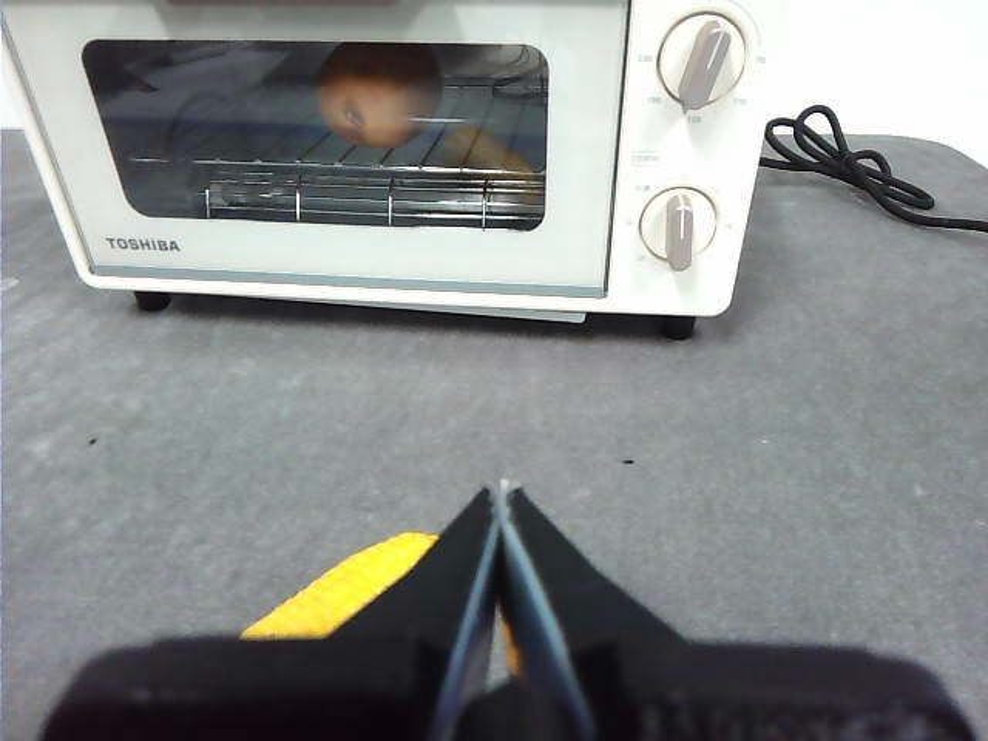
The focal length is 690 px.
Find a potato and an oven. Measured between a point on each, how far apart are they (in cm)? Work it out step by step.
Potato: at (374, 91), depth ≈ 32.6 cm
Oven: at (386, 257), depth ≈ 37.1 cm
Difference across the image ≈ 7.0 cm
Depth difference = 37.1 - 32.6 = 4.5 cm
Straight-line distance = √(difference across the image² + depth difference²) = √(7.0² + 4.5²) = 8.3 cm
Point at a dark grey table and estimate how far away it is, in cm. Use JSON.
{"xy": [803, 448], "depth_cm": 32.3}
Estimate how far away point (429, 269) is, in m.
0.373
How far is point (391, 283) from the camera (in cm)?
37.9
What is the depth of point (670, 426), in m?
0.336
